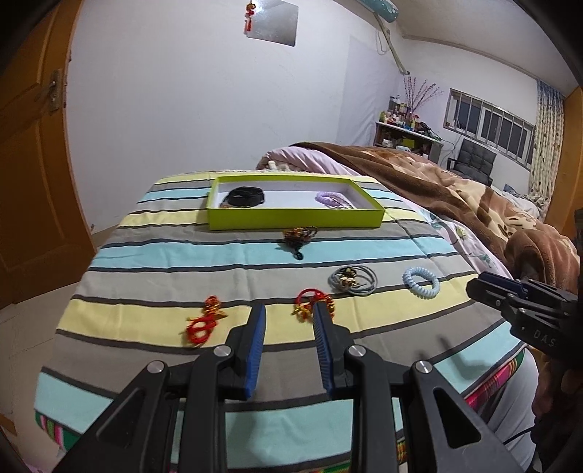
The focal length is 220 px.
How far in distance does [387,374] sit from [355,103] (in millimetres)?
2306

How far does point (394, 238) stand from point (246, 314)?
0.26 m

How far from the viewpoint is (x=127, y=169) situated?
95.4cm

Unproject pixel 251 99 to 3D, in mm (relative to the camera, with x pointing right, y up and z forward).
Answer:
(-236, 972, 1196)

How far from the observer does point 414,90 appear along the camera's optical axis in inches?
72.97

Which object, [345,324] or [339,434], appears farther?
[345,324]

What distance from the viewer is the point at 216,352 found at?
71mm

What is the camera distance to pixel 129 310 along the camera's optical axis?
0.18 m

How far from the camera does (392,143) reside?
2.17 m

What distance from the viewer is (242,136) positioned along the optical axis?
131.8 cm

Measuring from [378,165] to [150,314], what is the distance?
83.6 centimetres

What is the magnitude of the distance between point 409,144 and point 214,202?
253.9 centimetres

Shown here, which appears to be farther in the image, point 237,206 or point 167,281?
point 237,206

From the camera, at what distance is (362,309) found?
214mm

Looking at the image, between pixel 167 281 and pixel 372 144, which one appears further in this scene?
pixel 372 144

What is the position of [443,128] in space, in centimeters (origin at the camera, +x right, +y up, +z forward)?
(178.8, 140.5, 182.4)

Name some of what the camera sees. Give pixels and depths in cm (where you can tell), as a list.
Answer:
- black band [245,197]
- striped bed [164,262]: 24.1 cm
- dark bracelet [300,236]
- green box [295,218]: 31.7 cm
- purple tie [330,199]

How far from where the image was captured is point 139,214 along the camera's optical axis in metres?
0.33
